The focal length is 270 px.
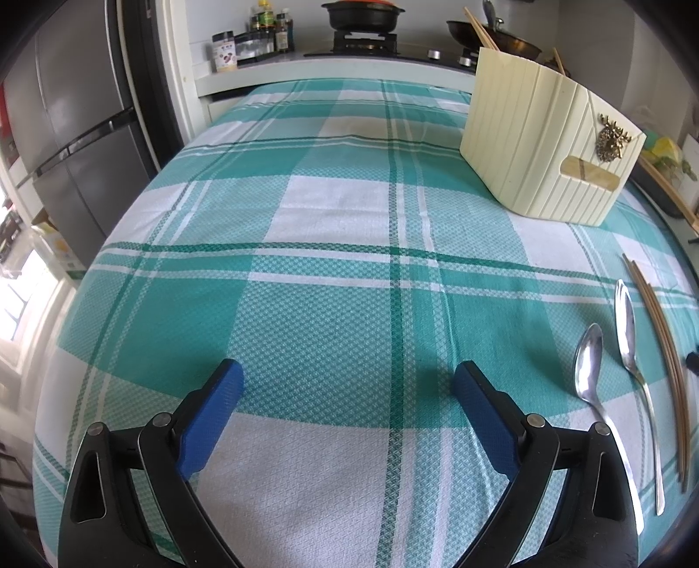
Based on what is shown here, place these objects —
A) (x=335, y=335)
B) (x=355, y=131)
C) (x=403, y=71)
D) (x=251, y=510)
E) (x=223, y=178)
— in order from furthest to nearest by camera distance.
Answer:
1. (x=403, y=71)
2. (x=355, y=131)
3. (x=223, y=178)
4. (x=335, y=335)
5. (x=251, y=510)

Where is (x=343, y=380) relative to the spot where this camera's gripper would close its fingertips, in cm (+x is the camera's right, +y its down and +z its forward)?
(-0.1, 0.4, -2.0)

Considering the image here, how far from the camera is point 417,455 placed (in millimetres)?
91

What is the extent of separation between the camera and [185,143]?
490 mm

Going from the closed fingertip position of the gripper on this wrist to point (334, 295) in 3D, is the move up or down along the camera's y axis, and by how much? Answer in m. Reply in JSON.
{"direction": "up", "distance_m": 0.032}

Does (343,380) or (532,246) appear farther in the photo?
(532,246)

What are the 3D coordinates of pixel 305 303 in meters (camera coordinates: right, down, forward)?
(-0.021, 0.007, 0.133)

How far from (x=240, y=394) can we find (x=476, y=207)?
200 millimetres

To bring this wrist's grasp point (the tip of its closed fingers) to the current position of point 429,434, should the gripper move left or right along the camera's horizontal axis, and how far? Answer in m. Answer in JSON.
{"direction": "right", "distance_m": 0.034}

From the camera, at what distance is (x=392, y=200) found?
18.4 cm

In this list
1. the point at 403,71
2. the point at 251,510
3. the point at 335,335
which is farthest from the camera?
the point at 403,71

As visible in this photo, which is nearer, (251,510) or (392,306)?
(251,510)

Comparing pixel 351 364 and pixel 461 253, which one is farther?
pixel 461 253

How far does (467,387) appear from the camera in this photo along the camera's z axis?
0.094m

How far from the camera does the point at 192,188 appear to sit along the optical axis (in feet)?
0.657

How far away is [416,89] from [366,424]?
57.0cm

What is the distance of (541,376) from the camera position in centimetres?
10.8

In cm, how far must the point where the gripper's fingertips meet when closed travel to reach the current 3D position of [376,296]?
3.5

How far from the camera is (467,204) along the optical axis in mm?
187

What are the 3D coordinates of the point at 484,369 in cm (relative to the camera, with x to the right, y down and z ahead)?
(6.5, 3.8, 11.2)

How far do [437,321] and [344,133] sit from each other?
0.233m

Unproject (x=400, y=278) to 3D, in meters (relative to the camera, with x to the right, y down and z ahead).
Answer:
(0.029, -0.006, 0.143)

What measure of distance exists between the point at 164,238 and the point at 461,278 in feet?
0.666

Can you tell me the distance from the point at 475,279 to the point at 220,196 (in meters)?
0.194

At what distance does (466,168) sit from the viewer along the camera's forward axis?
0.730ft

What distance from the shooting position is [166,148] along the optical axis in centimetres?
48.9

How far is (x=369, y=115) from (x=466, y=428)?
0.356m
